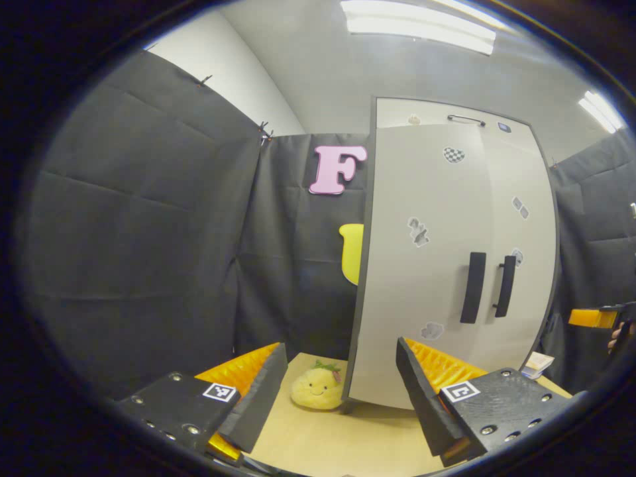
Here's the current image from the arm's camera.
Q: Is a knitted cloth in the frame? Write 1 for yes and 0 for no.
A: 0
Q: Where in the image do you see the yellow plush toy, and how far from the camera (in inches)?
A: [317, 387], 20.1 inches
